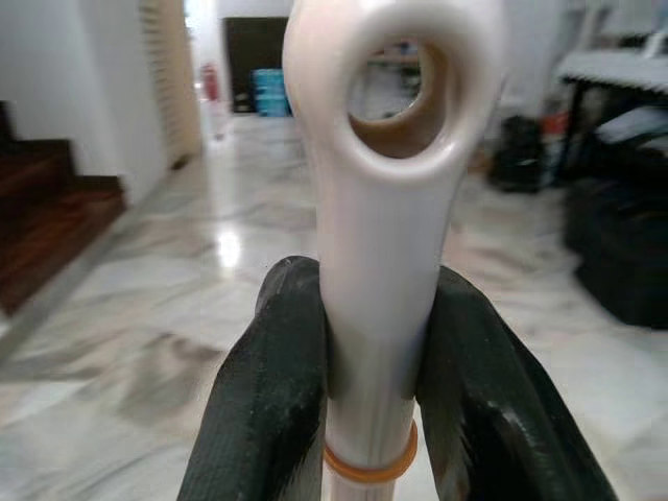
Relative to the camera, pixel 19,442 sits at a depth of 922 mm.
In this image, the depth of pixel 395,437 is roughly 92 mm.
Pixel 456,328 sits 69 mm from the camera.
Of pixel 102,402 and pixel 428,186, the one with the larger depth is pixel 102,402.
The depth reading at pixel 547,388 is 63 mm.
